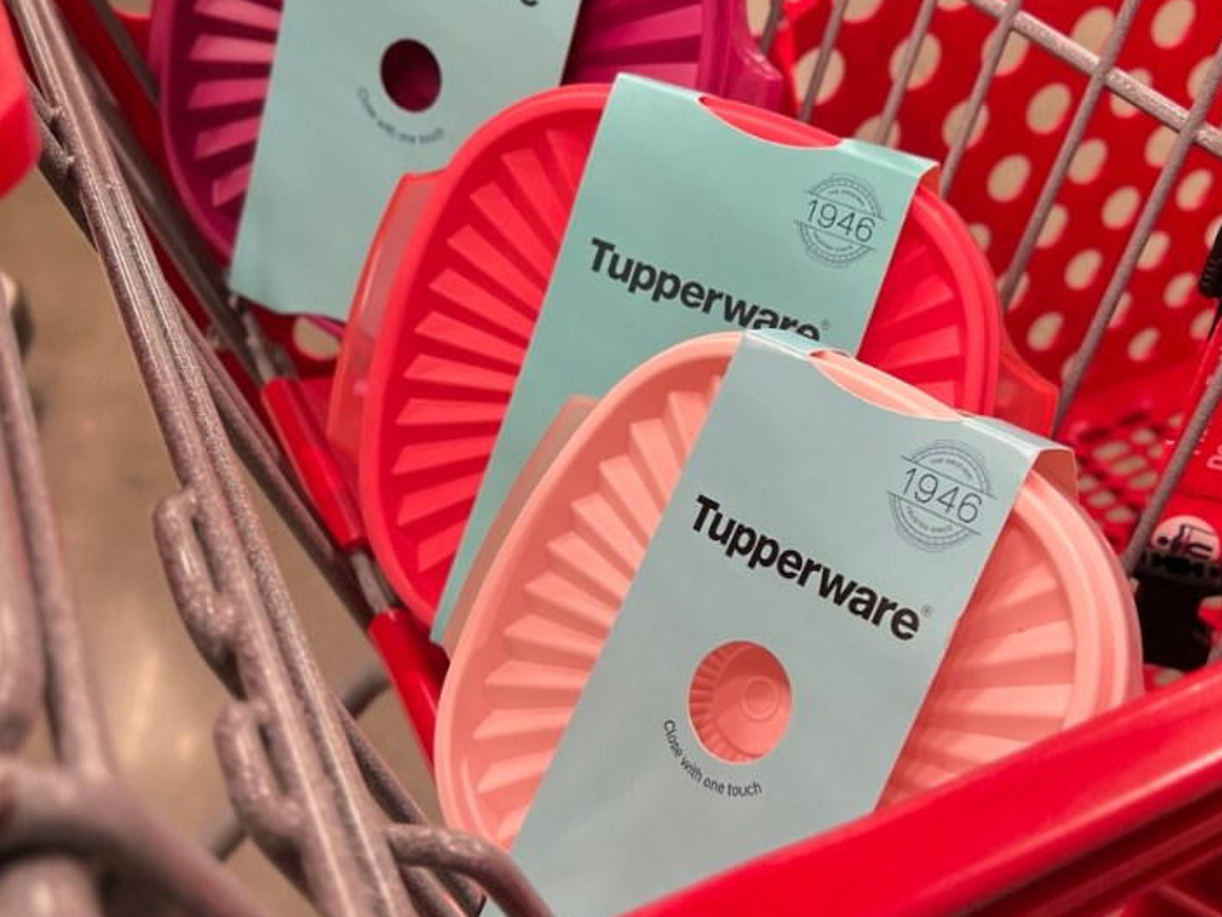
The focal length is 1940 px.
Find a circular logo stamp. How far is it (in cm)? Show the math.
Location: (941, 495)
Edges: (917, 547), (964, 447)
Apparent size = √((964 − 917)² + (547 − 447)²) = 110 px
Real size ≈ 2.8 cm
Distance = focal length × real size ÷ apparent size = 1940 × 2.8 ÷ 110 = 49.4 cm
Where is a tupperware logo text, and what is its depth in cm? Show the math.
Location: (691, 294)
Edges: (591, 259), (821, 337)
Apparent size = √((821 − 591)² + (337 − 259)²) = 243 px
Real size ≈ 7.1 cm
Distance = focal length × real size ÷ apparent size = 1940 × 7.1 ÷ 243 = 56.7 cm
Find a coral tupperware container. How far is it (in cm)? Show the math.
Location: (495, 301)
Edges: (341, 358), (979, 263)
Apparent size = √((979 − 341)² + (358 − 263)²) = 645 px
Real size ≈ 20.3 cm
Distance = focal length × real size ÷ apparent size = 1940 × 20.3 ÷ 645 = 61.1 cm
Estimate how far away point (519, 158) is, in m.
0.592
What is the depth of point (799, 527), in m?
0.498
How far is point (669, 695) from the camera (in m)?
0.521
